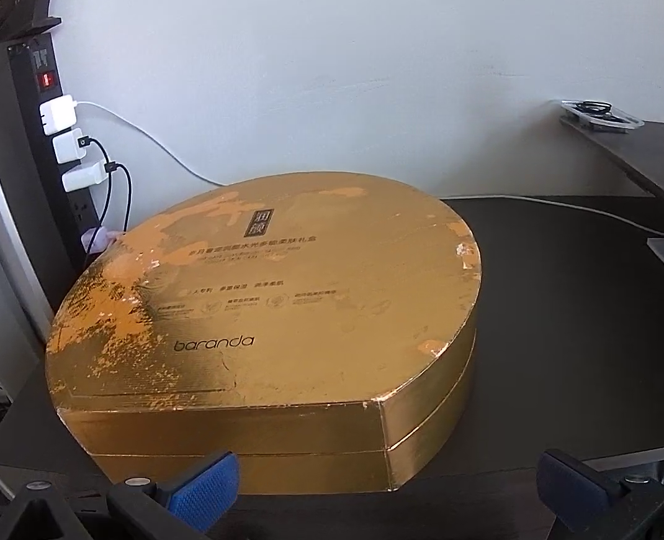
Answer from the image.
Prompt: depth of the spot at <436, 424>
Response: approximately 27.5 cm

Prompt: Checking: how far is the spot at <617, 251> from my camera right now?
Response: approximately 48.0 cm

Prompt: The spot at <309, 192> and the spot at <139, 126>: which is further from the camera?
Response: the spot at <139, 126>

Prompt: What's the distance from my viewpoint to the spot at <409, 325>?
Response: approximately 27.2 cm

